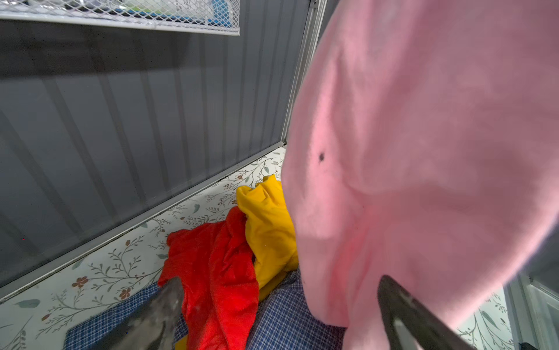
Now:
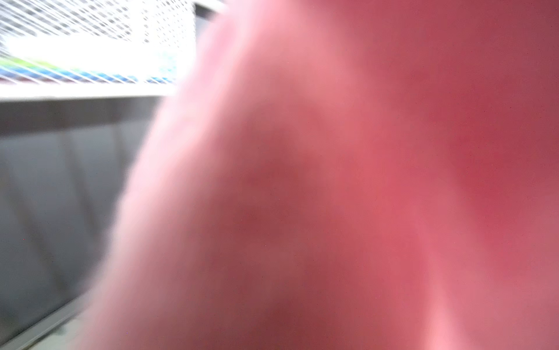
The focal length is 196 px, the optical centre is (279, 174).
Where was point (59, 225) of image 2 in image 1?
[139, 149]
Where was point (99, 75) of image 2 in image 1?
[176, 18]
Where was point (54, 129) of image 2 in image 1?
[137, 71]
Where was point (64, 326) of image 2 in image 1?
[145, 223]
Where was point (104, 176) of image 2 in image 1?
[166, 114]
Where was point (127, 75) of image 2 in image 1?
[193, 19]
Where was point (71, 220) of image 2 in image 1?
[146, 146]
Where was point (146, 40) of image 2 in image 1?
out of view
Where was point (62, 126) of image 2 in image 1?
[142, 68]
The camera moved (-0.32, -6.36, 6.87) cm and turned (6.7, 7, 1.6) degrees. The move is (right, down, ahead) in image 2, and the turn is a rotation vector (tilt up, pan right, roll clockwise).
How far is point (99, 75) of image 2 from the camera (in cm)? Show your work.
In image 1: (176, 18)
Lens distortion: small, but non-square pixels can throw off triangulation
Depth by eye ≈ 16.5 cm
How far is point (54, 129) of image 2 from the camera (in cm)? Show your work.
In image 1: (137, 71)
Lens distortion: small, but non-square pixels can throw off triangulation
Depth by eye ≈ 23.5 cm
